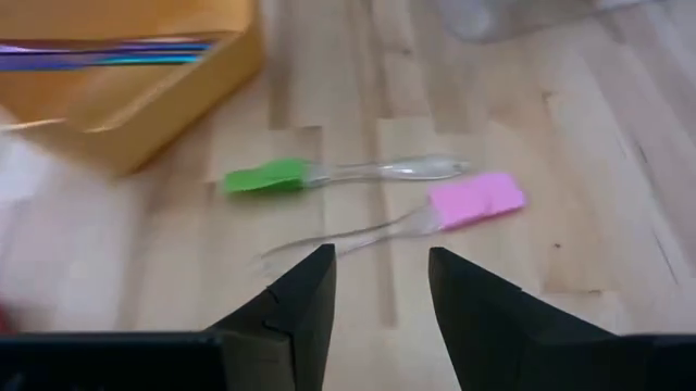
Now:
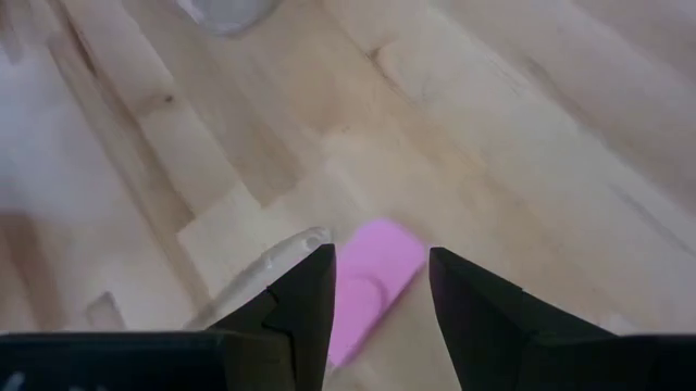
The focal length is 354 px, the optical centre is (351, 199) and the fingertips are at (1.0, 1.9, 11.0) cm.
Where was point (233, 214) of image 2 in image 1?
[416, 128]
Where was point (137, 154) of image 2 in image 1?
[374, 70]
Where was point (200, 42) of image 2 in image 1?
[443, 35]
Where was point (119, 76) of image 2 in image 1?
[382, 24]
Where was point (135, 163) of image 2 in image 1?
[370, 75]
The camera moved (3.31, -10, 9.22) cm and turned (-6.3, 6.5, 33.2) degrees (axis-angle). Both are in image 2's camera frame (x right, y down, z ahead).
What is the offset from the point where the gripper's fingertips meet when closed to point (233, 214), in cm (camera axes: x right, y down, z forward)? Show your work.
Match in image 1: (416, 128)
Lens distortion: small
Corrected for the turn = (416, 128) rotated by (6.3, -6.5, -33.2) degrees = (317, 76)
Parallax in y = 76 - 214 = -138 px
Pixels from centre = 76 - 199 = -123 px
Depth = (focal length · move down - pixels from centre · move ahead) / parallax = (354 · (-10) - (-123) · 9.22) / (-138) = (-3540 - (-1134.06)) / (-138) = -2405.94 / (-138) = 17.4 cm
Right of the camera = (x - centre x) · depth / focal length = (233 - 351) · 17.4 / 354 = -5.8 cm
Down from the camera = (y - centre y) · depth / focal length = (214 - 199) · 17.4 / 354 = 0.7 cm
Offset = (right, down, depth) - fingertips = (-5.8, 0.7, 17.4) - (1.0, 1.9, 11.0) = (-6.8, -1.2, 6.4) cm
Would closing now pinch that exact spot? no
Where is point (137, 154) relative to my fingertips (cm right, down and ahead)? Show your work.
Match in image 1: (374, 70)
Lens distortion: small
Corrected for the turn = (374, 70) rotated by (6.3, -6.5, -33.2) degrees = (246, 45)
Parallax in x = 246 - 137 = 109 px
Pixels from centre = 246 - 351 = -105 px
Depth = (focal length · move right - pixels from centre · move ahead) / parallax = (354 · 3.31 - (-105) · 9.22) / 109 = (1171.74 - (-968.1)) / 109 = 2139.84 / 109 = 19.6 cm
Right of the camera ≈ -12.0 cm
Down from the camera ≈ -2.5 cm
Offset = (right, down, depth) - fingertips = (-12.0, -2.5, 19.6) - (1.0, 1.9, 11.0) = (-13.0, -4.4, 8.6) cm
Would closing now pinch that exact spot? no
